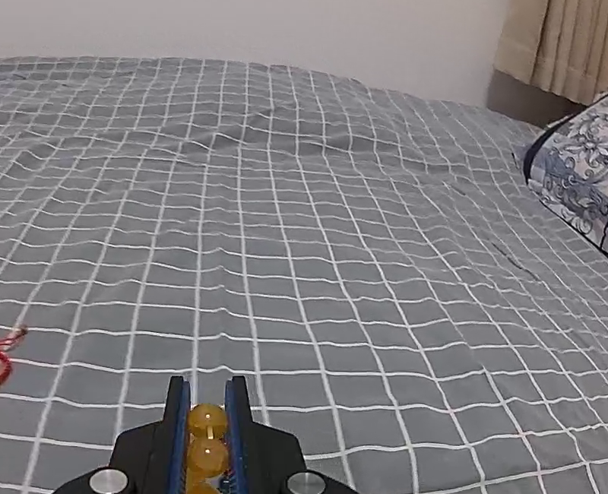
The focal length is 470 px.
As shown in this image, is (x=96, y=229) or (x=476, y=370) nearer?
(x=476, y=370)

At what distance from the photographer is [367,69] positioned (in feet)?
3.634

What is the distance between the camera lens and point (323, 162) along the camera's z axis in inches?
31.03

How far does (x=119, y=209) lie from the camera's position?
0.536 m

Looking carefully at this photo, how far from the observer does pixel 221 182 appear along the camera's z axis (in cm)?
65.8

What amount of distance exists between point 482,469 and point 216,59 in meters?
1.016

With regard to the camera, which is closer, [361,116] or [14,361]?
[14,361]

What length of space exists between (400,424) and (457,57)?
42.00 inches

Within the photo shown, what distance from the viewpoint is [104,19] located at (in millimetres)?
942

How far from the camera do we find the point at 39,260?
0.411 metres

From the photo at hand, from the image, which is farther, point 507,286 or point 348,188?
point 348,188

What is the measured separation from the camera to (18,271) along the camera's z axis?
0.386 m

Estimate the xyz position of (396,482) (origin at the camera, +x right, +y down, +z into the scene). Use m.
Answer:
(0.065, 0.147, 0.271)

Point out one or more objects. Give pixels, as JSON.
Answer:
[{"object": "yellow bead bracelet", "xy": [207, 456]}]

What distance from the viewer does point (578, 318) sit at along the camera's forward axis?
0.492 m

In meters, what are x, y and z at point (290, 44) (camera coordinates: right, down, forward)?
(-0.016, -0.482, 1.050)

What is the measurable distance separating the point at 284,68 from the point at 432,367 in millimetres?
852

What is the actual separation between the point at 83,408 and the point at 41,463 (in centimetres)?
5.2
